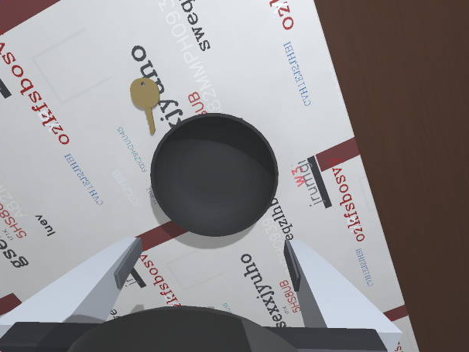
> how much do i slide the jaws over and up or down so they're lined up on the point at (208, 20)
Left 1.5 cm, up 12.3 cm
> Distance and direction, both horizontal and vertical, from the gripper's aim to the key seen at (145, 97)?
Left 7.7 cm, up 5.8 cm
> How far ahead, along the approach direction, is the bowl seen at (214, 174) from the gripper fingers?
14.3 cm
